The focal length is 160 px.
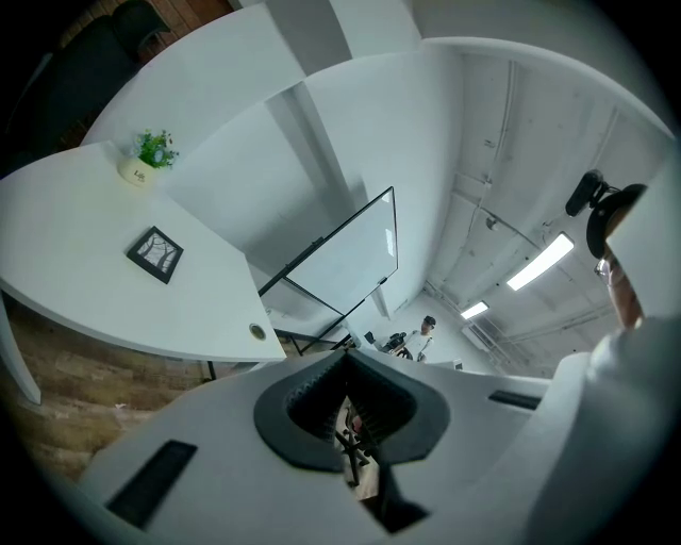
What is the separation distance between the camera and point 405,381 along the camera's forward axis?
0.209 ft

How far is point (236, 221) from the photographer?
815 mm

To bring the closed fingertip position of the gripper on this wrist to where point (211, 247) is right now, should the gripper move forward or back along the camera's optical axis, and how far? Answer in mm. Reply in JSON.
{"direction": "forward", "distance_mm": 417}

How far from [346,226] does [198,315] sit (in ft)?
2.73

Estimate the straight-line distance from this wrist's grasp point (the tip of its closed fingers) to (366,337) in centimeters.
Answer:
273.6

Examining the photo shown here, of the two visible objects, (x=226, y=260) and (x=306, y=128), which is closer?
(x=226, y=260)

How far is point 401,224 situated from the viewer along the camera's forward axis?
5.374 feet

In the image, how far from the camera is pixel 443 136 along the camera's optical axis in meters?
1.12

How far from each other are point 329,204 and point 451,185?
6.020ft

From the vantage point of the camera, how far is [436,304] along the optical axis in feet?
14.24

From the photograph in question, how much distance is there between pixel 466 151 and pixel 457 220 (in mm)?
1106

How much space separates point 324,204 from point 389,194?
18.20 inches

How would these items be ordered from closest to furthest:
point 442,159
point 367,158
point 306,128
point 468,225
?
point 306,128 → point 367,158 → point 442,159 → point 468,225

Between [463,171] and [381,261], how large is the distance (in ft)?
5.39

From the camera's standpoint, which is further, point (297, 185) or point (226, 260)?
point (297, 185)

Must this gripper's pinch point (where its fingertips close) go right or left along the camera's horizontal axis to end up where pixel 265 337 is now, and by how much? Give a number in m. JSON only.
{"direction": "left", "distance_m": 0.253}

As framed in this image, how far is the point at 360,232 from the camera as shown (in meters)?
1.06

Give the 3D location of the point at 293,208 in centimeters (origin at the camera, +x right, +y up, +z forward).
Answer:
(-31.5, 41.2, 97.8)

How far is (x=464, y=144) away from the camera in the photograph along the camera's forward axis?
1.29 m

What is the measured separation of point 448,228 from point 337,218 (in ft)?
7.41

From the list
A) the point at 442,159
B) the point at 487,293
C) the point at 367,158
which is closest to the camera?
the point at 367,158

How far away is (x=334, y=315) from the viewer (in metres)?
2.38

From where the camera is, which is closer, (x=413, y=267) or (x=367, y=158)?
(x=367, y=158)

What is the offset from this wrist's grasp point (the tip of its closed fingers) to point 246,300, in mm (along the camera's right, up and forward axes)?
(-350, -51, 412)

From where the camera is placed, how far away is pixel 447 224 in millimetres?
2405

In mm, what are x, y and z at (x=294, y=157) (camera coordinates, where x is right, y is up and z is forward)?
(-267, 645, 772)

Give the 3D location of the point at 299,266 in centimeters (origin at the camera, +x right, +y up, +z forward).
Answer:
(-24.8, 2.9, 92.4)
